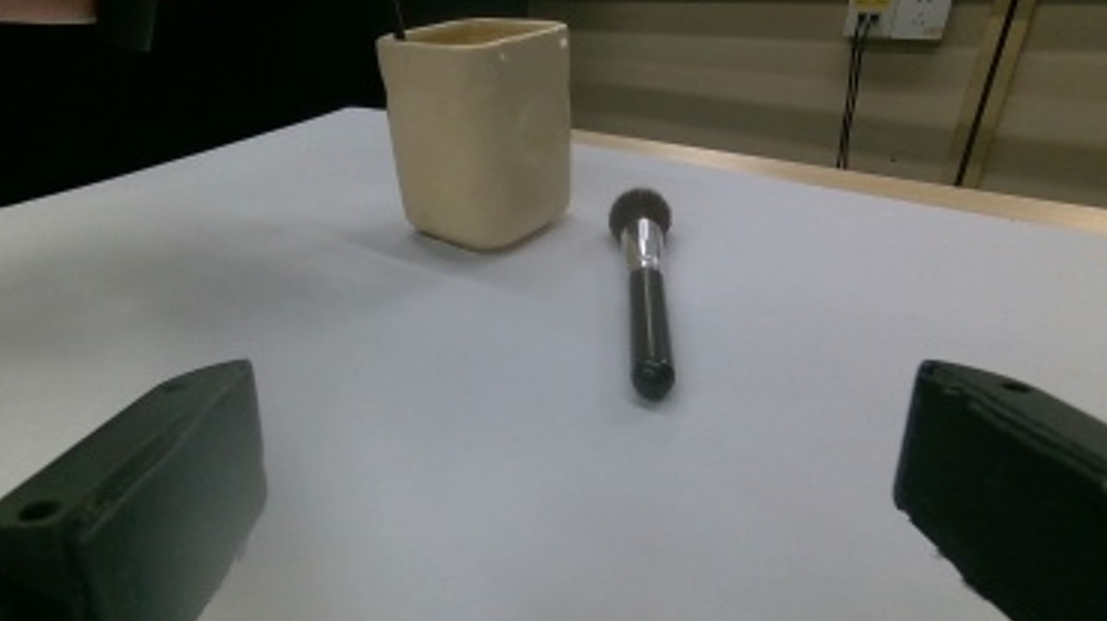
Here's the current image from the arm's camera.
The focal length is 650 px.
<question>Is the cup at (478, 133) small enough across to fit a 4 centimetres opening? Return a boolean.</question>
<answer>false</answer>
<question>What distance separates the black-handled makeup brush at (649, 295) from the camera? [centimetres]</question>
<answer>28.0 centimetres</answer>
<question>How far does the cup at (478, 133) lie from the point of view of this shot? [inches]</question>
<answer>12.7 inches</answer>
